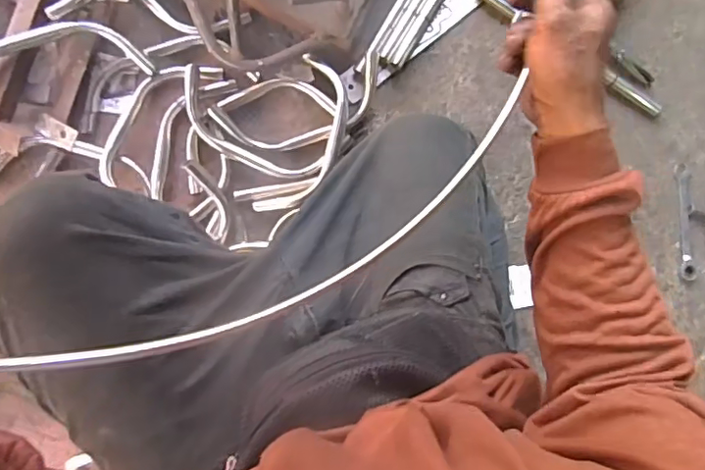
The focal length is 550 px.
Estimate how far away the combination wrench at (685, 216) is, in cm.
79.8
